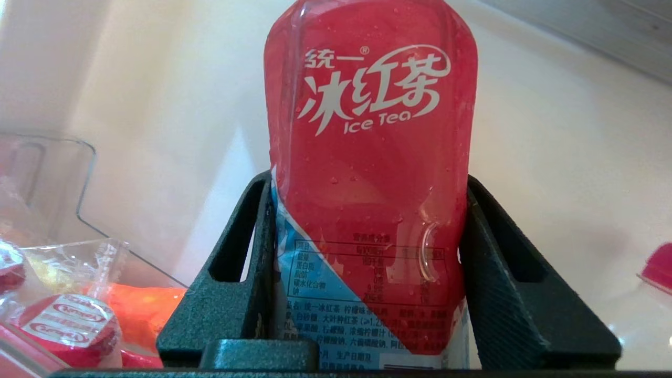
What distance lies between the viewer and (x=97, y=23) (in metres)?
0.202

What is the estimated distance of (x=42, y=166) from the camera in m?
0.206

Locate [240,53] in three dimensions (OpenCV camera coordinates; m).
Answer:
(-0.056, -0.077, 0.196)

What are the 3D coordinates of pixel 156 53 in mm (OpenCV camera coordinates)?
(-107, -80, 201)

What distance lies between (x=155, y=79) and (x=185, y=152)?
0.047m

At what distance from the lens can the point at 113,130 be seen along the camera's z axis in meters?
0.207

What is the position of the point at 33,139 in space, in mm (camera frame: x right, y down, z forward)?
(-182, -29, 203)

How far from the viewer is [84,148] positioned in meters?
0.213

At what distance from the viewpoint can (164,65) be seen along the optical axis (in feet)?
0.658

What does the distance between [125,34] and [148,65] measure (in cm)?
2.4

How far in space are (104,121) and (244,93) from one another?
0.091 meters

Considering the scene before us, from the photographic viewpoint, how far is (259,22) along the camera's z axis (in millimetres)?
196

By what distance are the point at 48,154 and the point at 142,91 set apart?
0.072 m

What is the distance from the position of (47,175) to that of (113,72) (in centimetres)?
7.6

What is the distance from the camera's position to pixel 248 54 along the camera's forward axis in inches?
7.69

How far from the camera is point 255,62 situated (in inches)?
7.68

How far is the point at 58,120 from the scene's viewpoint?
0.207 metres
